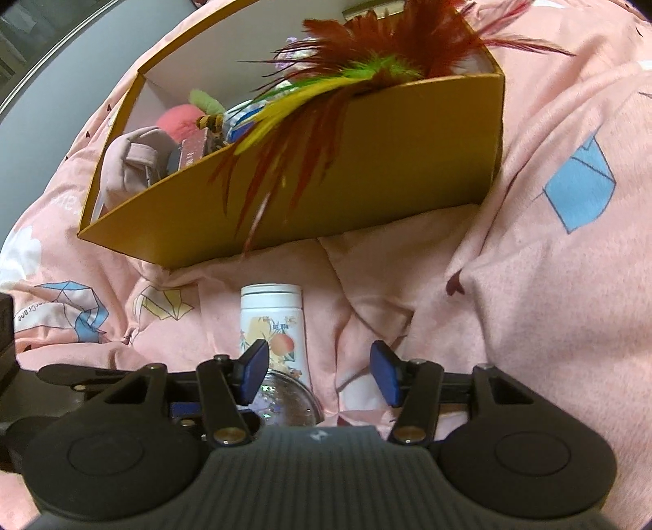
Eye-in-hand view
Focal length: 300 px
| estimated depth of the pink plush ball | 26 centimeters. |
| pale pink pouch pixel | (131, 163) |
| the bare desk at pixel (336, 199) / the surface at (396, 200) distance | Can't see any bare desk. |
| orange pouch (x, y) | Orange pouch not visible. |
